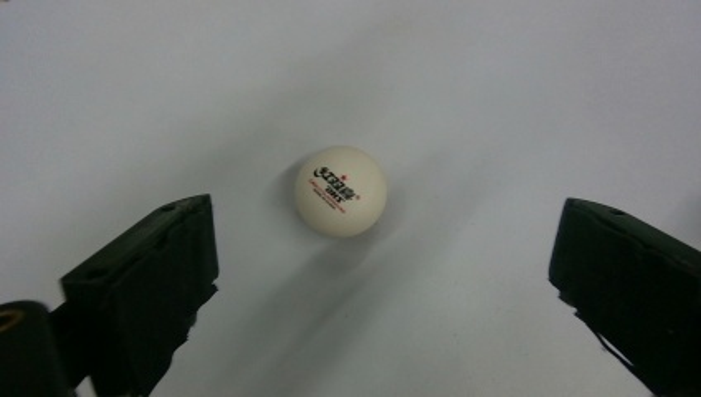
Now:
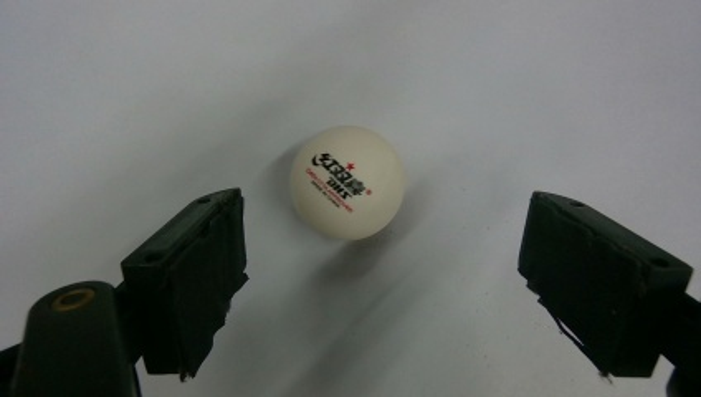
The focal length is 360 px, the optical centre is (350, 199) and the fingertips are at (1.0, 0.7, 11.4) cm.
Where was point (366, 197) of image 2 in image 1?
[356, 201]
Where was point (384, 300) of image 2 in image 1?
[368, 291]
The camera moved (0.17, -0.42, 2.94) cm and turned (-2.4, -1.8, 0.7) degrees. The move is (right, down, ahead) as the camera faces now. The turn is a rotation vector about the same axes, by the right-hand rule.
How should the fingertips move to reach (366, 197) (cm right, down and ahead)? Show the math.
In image 1: (356, 201)
Lens distortion: small
Without the rotation = (356, 201) rotated by (2.4, 1.8, -0.7) degrees = (367, 186)
Disparity in y = 186 - 197 = -11 px
Pixels from centre = 186 - 199 = -13 px
Depth = (focal length * move down - pixels from centre * move ahead) / disparity = (360 * (-0.42) - (-13) * 2.94) / (-11) = (-151.2 - (-38.22)) / (-11) = -112.98 / (-11) = 10.3 cm
Right of the camera = (x - centre x) * depth / focal length = (366 - 350) * 10.3 / 360 = 0.5 cm
Down from the camera = (y - centre y) * depth / focal length = (197 - 199) * 10.3 / 360 = -0.1 cm
From the fingertips = (right, down, depth) - fingertips = (0.5, -0.1, 10.3) - (1.0, 0.7, 11.4) = (-0.5, -0.8, -1.1) cm
Would closing now pinch that exact spot? maybe
